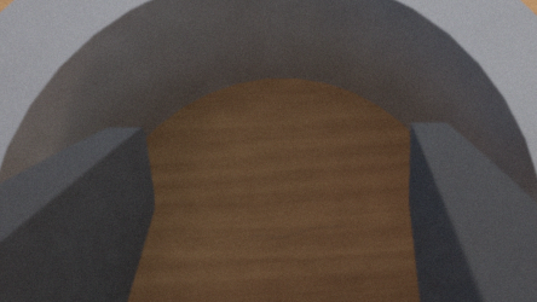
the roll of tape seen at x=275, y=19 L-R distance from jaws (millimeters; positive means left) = 3
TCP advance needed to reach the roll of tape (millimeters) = 32
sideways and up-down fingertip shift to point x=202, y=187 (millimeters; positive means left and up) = [20, -27]
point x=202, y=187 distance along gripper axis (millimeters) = 35
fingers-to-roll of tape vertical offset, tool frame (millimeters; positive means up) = 11
